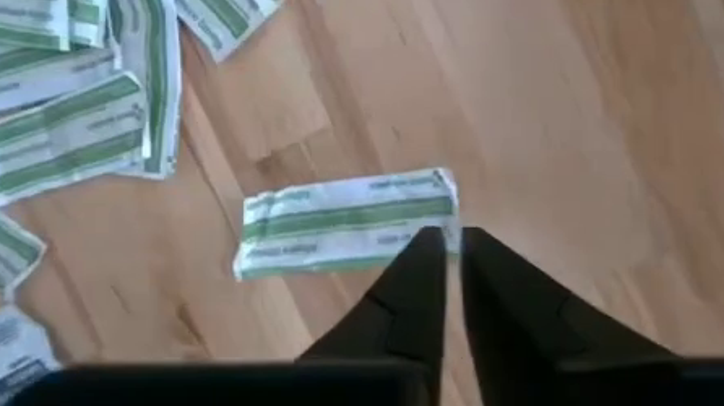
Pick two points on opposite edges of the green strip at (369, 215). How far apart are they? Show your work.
Actual size ≈ 8.1 cm
Edge pixels: (243, 230), (454, 205)
Apparent size = √((454 - 243)² + (230 - 205)²) = 212 px
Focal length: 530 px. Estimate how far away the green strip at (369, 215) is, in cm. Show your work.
Depth = focal length × actual size / apparent size = 530 × 8.1 / 212 = 20.2 cm
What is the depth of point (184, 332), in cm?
21.0
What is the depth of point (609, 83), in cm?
17.1
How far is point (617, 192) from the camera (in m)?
0.17
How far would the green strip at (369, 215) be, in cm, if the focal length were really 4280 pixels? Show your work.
Depth = focal length × actual size / apparent size = 4280 × 8.1 / 212 = 163.5 cm
